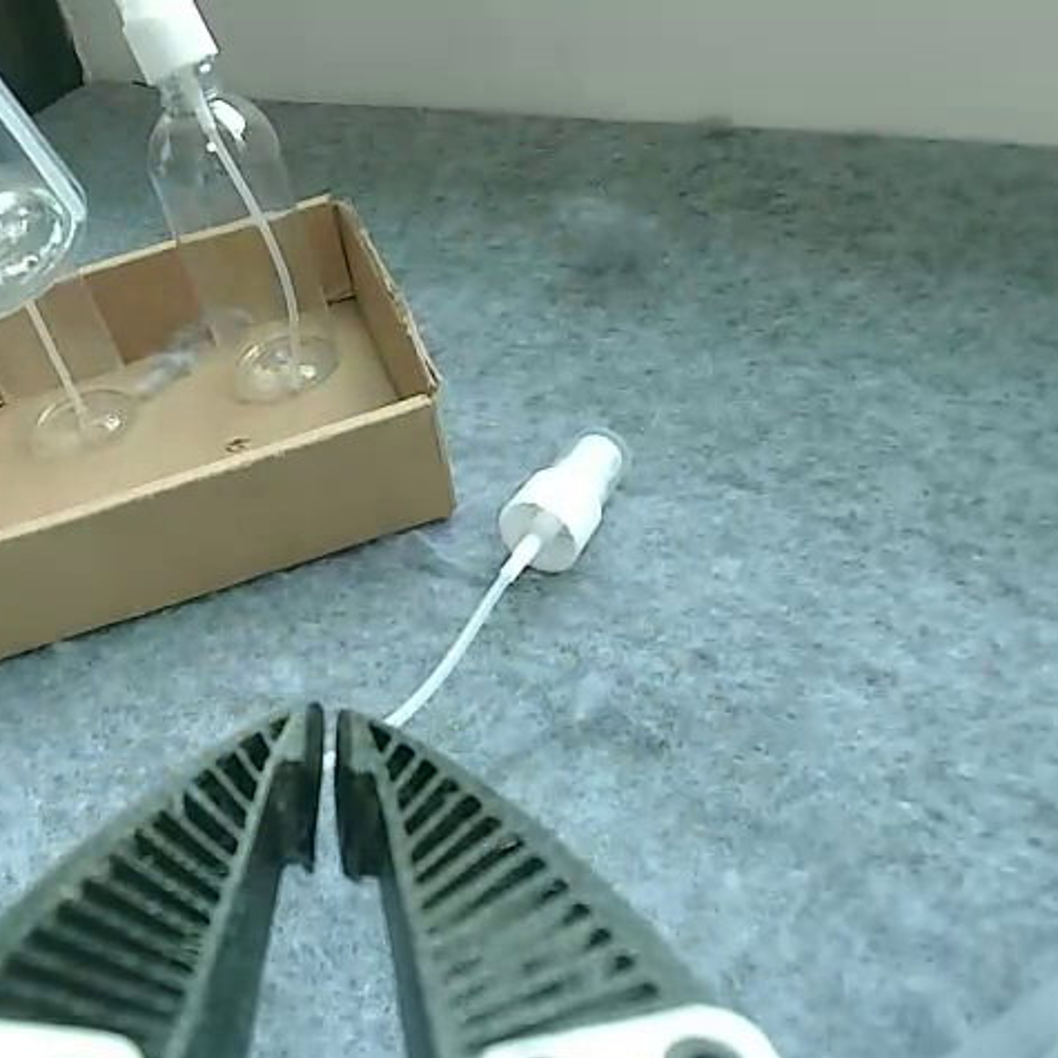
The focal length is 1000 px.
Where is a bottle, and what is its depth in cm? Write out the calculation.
Location: (214, 154)
Endpoints: (166, 211), (285, 174)
Apparent span = √((285 − 166)² + (211 − 174)²) = 125 px
True span ≈ 3.9 cm
Distance from the camera = focal length × true span ÷ apparent span = 1000 × 3.9 ÷ 125 = 31.2 cm
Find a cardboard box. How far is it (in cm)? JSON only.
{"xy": [7, 551], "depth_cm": 25.6}
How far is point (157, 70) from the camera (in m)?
0.285
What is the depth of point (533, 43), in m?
0.478
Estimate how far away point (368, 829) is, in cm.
11.3
